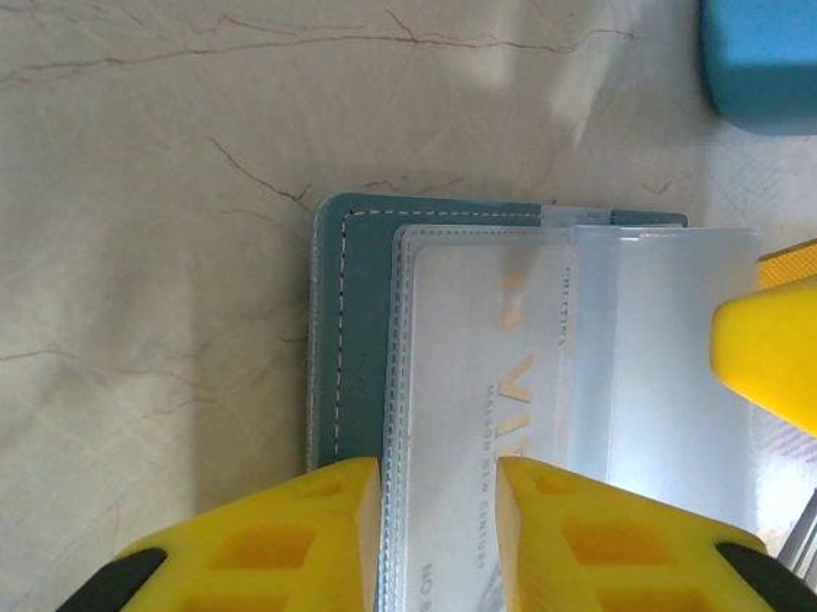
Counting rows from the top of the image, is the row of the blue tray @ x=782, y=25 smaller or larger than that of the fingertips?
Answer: The row number is smaller for the blue tray @ x=782, y=25.
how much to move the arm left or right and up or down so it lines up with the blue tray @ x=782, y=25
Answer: 115 millimeters right and 64 millimeters up, then it's aligned.
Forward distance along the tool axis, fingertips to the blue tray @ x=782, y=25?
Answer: 135 millimeters forward.
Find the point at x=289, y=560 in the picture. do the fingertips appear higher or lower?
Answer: In the picture, the fingertips appear higher than the point at x=289, y=560.
